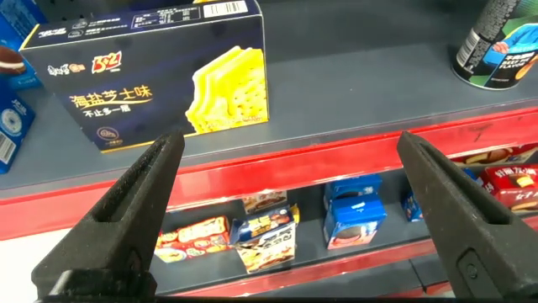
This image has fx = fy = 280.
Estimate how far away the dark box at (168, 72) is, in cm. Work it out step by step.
True size ≈ 16.3 cm
Opposite edges: (52, 91), (265, 57)
Size in the image = sqrt((265 - 52)^2 + (91 - 57)^2) = 216 px
Depth = focal length * true size / size in the image = 280 * 16.3 / 216 = 21.1 cm
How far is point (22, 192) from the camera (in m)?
0.239
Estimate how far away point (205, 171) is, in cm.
25.0
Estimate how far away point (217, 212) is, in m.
0.626
